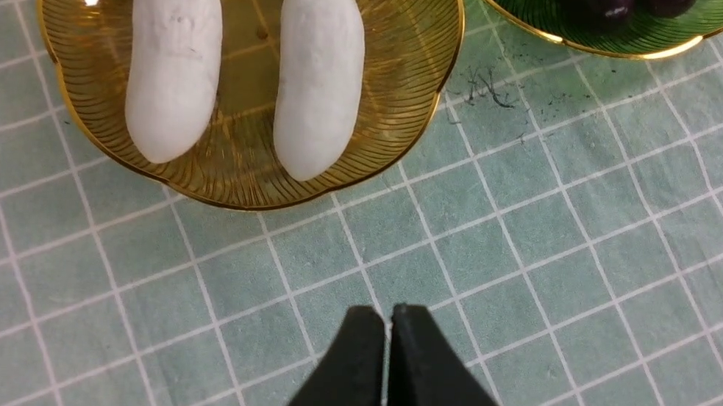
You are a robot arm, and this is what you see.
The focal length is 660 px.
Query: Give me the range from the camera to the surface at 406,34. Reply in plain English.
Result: Close to 17.2 inches.
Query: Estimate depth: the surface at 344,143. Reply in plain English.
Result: The depth is 15.2 inches.
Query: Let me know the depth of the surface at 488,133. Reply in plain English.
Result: Close to 17.0 inches.
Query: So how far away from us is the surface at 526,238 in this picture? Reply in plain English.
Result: Close to 16.6 inches.
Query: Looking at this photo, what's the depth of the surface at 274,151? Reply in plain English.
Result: The surface at 274,151 sits about 15.5 inches away.
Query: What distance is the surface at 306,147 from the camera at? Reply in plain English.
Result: I'd estimate 14.8 inches.
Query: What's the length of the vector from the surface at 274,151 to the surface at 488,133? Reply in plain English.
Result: Best guess: 5.6 inches.
